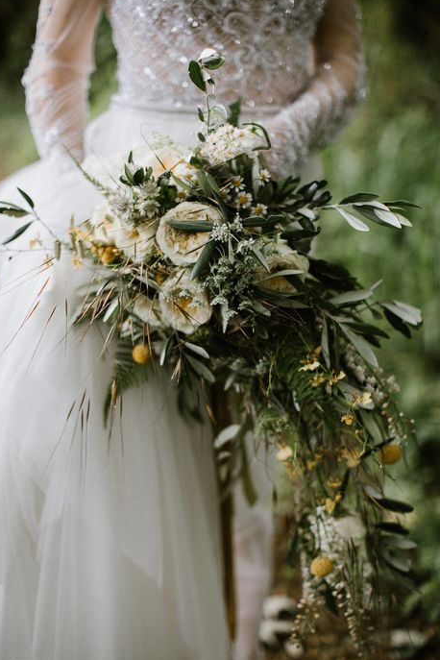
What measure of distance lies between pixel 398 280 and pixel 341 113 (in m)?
1.29

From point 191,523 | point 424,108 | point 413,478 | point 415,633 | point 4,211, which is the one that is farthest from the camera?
point 424,108

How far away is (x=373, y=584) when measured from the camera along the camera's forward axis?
1.07 metres

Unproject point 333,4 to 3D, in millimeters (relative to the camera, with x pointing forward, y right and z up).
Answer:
(1257, 247, 707)

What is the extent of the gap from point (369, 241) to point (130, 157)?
1761 millimetres

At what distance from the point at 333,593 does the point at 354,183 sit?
1.94m

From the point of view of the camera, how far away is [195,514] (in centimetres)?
110

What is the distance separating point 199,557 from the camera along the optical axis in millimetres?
1092

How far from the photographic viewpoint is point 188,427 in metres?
1.12

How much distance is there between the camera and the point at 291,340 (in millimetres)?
943

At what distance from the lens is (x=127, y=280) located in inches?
35.8

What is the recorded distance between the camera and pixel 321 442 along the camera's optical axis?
1010 mm

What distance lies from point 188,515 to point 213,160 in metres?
0.64

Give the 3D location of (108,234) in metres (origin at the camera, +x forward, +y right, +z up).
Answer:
(0.91, -0.18, 0.15)

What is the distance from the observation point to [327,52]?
1.29m

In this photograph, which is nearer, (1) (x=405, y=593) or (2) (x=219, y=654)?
(2) (x=219, y=654)

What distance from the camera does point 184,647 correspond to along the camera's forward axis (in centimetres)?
105

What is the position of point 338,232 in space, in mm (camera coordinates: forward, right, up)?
(2649, 542, 448)

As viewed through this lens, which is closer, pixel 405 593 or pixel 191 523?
pixel 191 523

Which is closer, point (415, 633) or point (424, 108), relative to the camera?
point (415, 633)

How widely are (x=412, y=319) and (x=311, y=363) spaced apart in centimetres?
22

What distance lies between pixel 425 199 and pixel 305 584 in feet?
5.75

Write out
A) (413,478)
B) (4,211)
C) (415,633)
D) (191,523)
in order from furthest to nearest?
(413,478), (415,633), (191,523), (4,211)
